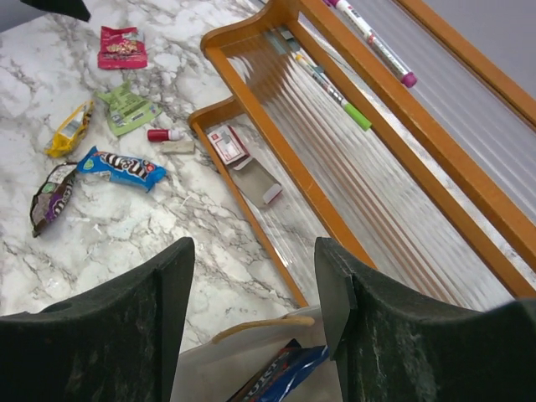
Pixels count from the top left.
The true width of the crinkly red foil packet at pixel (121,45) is 8.2 cm.
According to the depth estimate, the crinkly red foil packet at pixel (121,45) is 62.6 cm from the camera.
